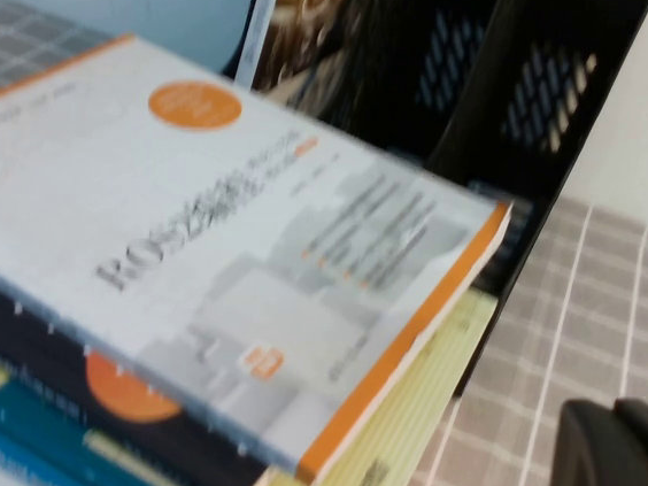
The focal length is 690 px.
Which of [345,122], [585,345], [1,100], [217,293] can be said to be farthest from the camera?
[345,122]

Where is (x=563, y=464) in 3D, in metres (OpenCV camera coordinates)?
(0.039, 0.036, 0.113)

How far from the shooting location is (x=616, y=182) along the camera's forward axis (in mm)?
620

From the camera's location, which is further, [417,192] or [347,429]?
[417,192]

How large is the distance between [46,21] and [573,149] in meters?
0.518

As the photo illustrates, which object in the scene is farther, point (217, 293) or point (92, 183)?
point (92, 183)

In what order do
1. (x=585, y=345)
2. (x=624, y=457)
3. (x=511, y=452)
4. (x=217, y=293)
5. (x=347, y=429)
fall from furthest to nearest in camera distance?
1. (x=585, y=345)
2. (x=511, y=452)
3. (x=217, y=293)
4. (x=347, y=429)
5. (x=624, y=457)

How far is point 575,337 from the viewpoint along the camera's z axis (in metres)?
0.507

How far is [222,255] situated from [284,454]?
4.05 inches

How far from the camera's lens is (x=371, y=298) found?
307mm

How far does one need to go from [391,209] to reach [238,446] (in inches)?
5.95

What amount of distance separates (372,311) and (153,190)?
12.4cm

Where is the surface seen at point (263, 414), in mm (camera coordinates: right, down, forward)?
(-22, 63, 254)

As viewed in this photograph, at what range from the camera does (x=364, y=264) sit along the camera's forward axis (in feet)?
1.060

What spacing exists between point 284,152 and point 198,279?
10.8 cm

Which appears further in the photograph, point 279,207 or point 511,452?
point 511,452

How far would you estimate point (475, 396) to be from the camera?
1.475ft

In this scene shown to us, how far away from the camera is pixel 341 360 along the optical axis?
27.8 centimetres

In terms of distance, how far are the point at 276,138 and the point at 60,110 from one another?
0.378 feet

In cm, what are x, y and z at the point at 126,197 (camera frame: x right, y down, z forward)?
(-9.4, -2.2, 33.4)

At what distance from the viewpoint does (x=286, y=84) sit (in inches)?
19.90

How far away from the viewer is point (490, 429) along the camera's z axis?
0.432m

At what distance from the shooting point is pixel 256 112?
15.90 inches
